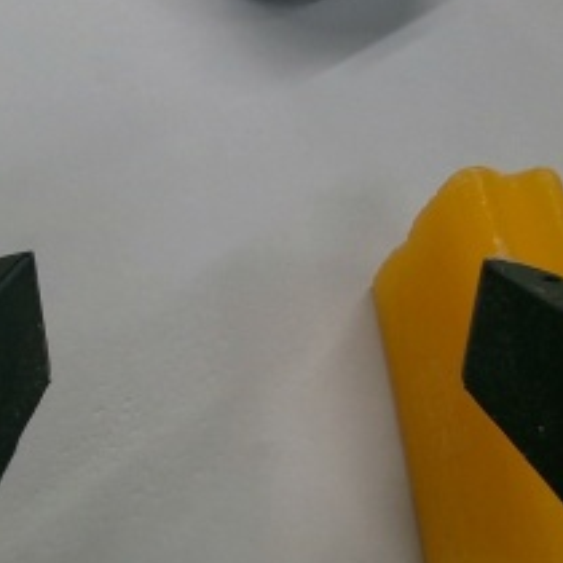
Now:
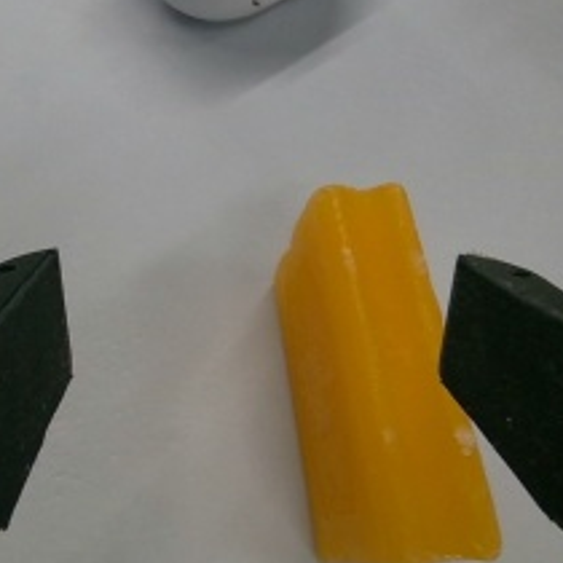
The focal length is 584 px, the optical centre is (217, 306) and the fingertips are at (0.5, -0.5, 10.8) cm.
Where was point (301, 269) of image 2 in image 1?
[425, 265]
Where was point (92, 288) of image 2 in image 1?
[170, 284]
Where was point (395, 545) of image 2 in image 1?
out of view
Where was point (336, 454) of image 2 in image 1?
[475, 481]
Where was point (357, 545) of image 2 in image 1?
out of view
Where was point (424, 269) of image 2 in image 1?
out of view
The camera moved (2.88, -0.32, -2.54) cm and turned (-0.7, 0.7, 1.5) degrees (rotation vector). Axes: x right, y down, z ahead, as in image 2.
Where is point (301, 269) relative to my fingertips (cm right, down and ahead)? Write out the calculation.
Match in image 1: (425, 265)
Lens distortion: small
Corrected for the turn = (425, 265) rotated by (0.7, -0.7, -1.5) degrees = (416, 253)
Disparity in x = 416 - 301 = 115 px
Pixels from centre = 416 - 217 = 199 px
Depth = (focal length * move right - pixels from centre * move ahead) / disparity = (584 * 2.88 - 199 * (-2.54)) / 115 = (1681.92 - (-505.46)) / 115 = 2187.38 / 115 = 19.0 cm
Right of the camera = (x - centre x) * depth / focal length = (301 - 217) * 19.0 / 584 = 2.7 cm
Down from the camera = (y - centre y) * depth / focal length = (269 - 306) * 19.0 / 584 = -1.2 cm
From the fingertips = (right, down, depth) - fingertips = (2.7, -1.2, 19.0) - (0.5, -0.5, 10.8) = (2.2, -0.7, 8.2) cm
Would closing now pinch that exact spot? no
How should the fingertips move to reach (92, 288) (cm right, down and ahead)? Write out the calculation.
Match in image 1: (170, 284)
Lens distortion: small
Corrected for the turn = (170, 284) rotated by (0.7, -0.7, -1.5) degrees = (162, 278)
Disparity in x = 162 - 92 = 70 px
Pixels from centre = 162 - 217 = -55 px
Depth = (focal length * move right - pixels from centre * move ahead) / disparity = (584 * 2.88 - (-55) * (-2.54)) / 70 = (1681.92 - 139.7) / 70 = 1542.22 / 70 = 22.0 cm
Right of the camera = (x - centre x) * depth / focal length = (92 - 217) * 22.0 / 584 = -4.7 cm
Down from the camera = (y - centre y) * depth / focal length = (288 - 306) * 22.0 / 584 = -0.7 cm
From the fingertips = (right, down, depth) - fingertips = (-4.7, -0.7, 22.0) - (0.5, -0.5, 10.8) = (-5.2, -0.2, 11.2) cm
Would closing now pinch that exact spot? no
